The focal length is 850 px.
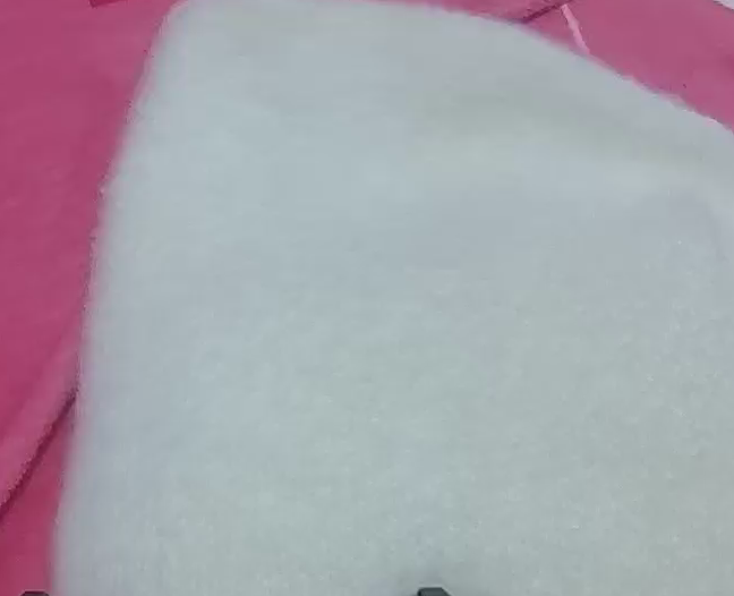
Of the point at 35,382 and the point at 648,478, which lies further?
the point at 35,382

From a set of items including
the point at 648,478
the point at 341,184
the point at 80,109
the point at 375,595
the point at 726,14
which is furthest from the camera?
the point at 726,14

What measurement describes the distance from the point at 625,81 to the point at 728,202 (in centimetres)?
4.9

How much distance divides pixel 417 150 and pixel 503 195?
0.026 m

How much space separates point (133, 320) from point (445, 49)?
0.123 meters

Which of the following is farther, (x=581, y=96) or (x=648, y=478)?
(x=581, y=96)

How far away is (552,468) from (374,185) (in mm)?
86

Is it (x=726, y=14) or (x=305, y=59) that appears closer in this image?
(x=305, y=59)

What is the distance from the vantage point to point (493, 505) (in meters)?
0.175

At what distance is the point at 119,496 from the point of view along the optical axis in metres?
0.170

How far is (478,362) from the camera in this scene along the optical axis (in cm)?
19.6

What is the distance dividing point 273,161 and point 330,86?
31mm

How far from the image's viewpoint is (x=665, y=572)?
6.86 inches

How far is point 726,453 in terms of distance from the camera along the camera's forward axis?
0.640 ft

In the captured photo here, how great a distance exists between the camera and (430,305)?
203 millimetres

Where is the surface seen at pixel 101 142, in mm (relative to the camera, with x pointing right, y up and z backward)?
(-87, 54, -271)

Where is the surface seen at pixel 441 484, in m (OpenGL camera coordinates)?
(0.016, -0.039, -0.177)

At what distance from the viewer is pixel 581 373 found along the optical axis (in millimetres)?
199

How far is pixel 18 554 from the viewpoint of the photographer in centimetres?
20.9

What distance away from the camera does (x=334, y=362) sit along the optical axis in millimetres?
192

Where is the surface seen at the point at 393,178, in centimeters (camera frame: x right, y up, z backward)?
(0.7, 3.2, -22.2)

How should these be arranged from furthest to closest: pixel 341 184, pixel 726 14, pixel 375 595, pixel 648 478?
pixel 726 14, pixel 341 184, pixel 648 478, pixel 375 595
